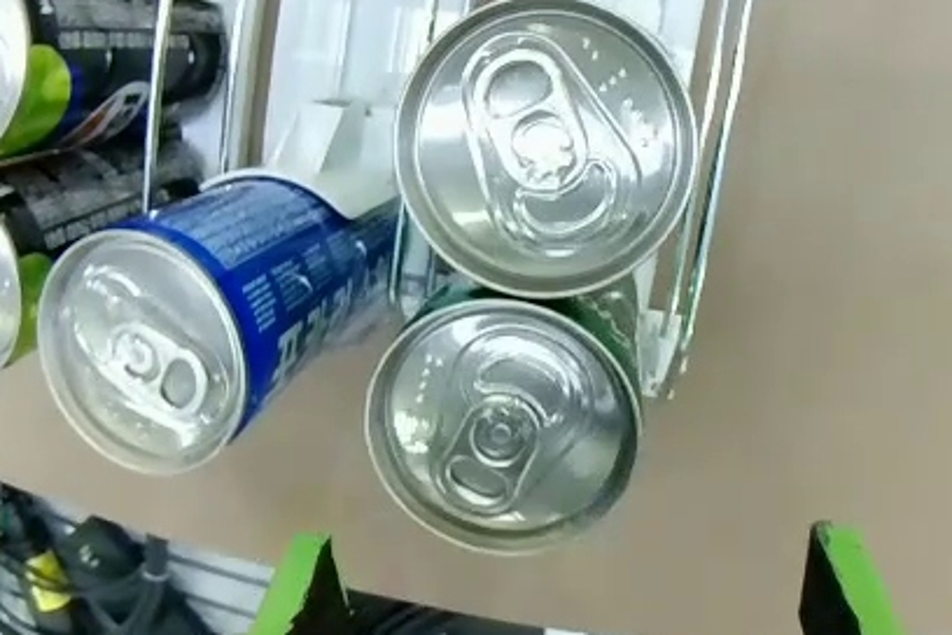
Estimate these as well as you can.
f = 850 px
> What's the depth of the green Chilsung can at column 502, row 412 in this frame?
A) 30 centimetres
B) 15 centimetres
B
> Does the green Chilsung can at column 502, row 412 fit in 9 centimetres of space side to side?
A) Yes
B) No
A
